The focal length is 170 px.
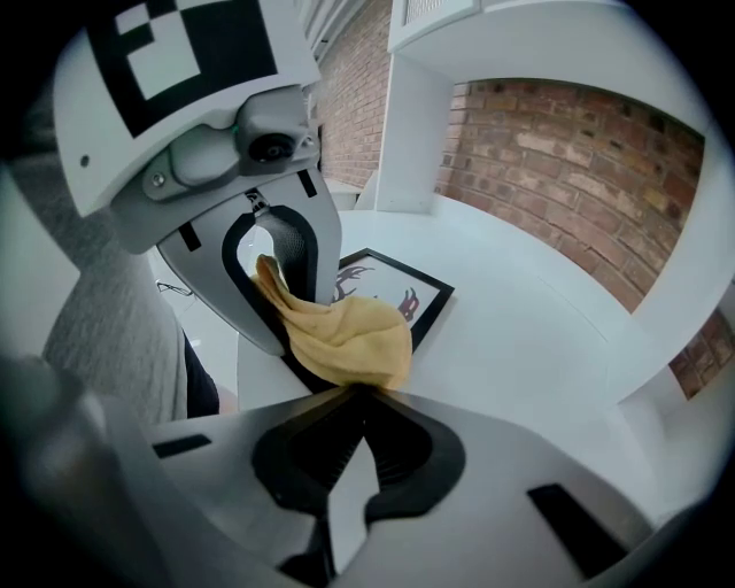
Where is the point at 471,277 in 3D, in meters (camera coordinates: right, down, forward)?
(0.175, -0.036, 0.265)

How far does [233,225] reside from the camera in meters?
0.07

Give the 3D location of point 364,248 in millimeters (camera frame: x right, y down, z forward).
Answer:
(-5, -87, 295)

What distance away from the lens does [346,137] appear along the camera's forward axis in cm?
117.9

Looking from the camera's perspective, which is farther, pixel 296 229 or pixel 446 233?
pixel 446 233

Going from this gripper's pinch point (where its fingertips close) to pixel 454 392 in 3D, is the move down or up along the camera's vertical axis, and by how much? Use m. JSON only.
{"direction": "down", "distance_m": 0.022}

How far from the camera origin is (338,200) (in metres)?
0.99

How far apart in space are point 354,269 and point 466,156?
2.096 ft

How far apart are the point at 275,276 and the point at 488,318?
0.768 ft

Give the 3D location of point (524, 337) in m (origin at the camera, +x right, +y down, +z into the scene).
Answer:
(0.199, 0.049, 0.173)

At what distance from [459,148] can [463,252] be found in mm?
484

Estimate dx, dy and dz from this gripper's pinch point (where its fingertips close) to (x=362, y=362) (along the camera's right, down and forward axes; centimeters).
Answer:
(0.4, -1.0, 0.7)

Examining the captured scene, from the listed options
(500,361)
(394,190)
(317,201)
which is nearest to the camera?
(317,201)

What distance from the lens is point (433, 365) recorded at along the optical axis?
0.455ft

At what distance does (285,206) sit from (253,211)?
16 millimetres

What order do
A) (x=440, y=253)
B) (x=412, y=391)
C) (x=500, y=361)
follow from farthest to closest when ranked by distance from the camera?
(x=440, y=253) → (x=500, y=361) → (x=412, y=391)

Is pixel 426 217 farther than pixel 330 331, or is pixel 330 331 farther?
pixel 426 217

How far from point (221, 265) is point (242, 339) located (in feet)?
0.33

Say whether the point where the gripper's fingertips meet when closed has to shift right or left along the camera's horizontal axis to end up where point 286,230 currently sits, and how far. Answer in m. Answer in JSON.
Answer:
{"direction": "left", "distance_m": 0.043}

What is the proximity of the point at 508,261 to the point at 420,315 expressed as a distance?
361 millimetres

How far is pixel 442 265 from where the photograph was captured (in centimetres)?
28.2

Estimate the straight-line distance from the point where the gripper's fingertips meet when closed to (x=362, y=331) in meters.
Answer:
0.04

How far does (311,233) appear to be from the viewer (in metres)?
0.09

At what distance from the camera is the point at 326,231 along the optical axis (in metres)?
0.10

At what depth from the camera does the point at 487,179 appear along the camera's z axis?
436 mm

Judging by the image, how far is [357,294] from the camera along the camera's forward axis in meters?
0.20
